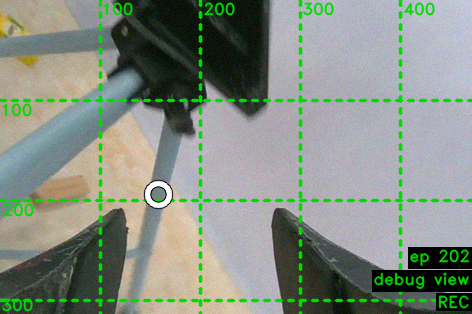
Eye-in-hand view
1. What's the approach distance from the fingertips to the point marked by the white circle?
0.074 m
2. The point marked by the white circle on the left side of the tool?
Yes
